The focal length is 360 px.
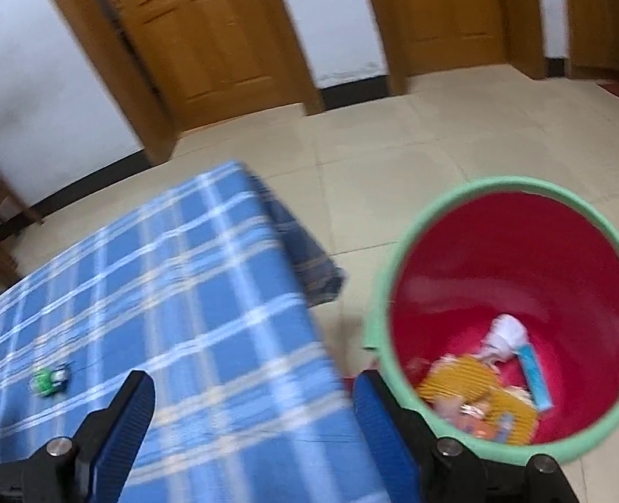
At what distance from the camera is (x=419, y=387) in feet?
1.309

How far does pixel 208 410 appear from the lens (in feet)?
0.692

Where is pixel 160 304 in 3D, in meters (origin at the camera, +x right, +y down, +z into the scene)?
(-0.129, 0.046, 0.291)

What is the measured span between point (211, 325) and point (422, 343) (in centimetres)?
25.8

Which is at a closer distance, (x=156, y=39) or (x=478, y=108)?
(x=478, y=108)

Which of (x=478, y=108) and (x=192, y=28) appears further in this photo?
(x=192, y=28)

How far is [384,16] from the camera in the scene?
138.7cm

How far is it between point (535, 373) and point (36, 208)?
8.807ft

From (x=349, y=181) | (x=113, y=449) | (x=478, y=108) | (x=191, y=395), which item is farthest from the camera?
(x=478, y=108)

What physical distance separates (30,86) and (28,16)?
0.423 metres

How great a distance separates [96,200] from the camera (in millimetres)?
1840

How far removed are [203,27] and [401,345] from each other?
1.889m

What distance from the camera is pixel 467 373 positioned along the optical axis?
0.384m

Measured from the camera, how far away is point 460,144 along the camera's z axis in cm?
127.6

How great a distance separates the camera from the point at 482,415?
364mm

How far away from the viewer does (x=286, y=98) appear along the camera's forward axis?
6.127 ft

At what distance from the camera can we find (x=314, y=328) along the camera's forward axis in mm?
240

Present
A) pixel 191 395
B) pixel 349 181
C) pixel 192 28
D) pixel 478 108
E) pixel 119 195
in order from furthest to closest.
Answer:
pixel 119 195 → pixel 192 28 → pixel 478 108 → pixel 349 181 → pixel 191 395

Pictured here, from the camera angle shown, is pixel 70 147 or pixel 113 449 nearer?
pixel 113 449

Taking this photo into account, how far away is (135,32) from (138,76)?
10.81 inches

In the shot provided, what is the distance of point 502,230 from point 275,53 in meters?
1.718

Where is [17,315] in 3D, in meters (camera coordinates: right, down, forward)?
(-0.382, 0.079, 0.353)

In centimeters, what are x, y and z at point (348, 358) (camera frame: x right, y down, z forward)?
(9.5, 24.8, 81.4)
